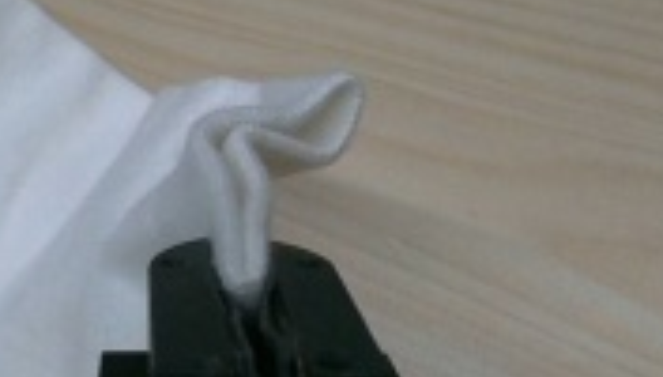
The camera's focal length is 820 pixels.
Relative to the camera, point (x=472, y=141) sits at a depth of 20.0 cm.
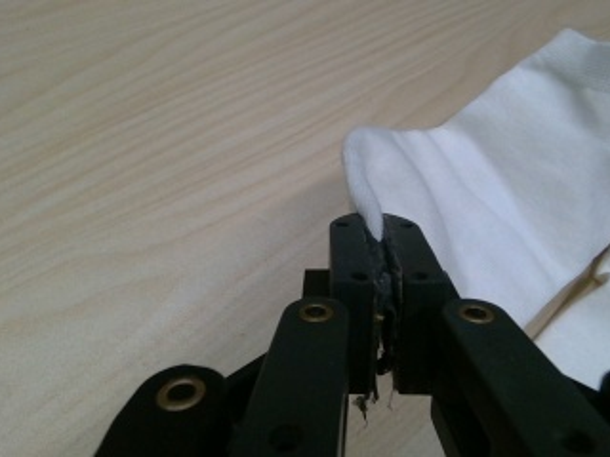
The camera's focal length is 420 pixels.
Relative to the camera, point (x=54, y=320) sits at a depth of 14.6 cm.
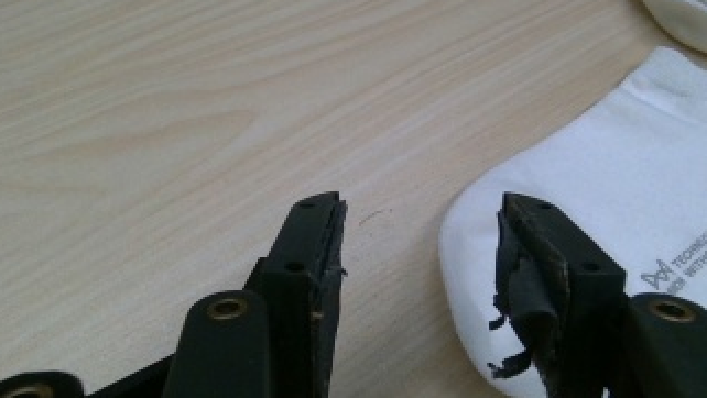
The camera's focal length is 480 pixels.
Relative to the camera, point (x=333, y=29) sits at a depth of 20.5 cm.
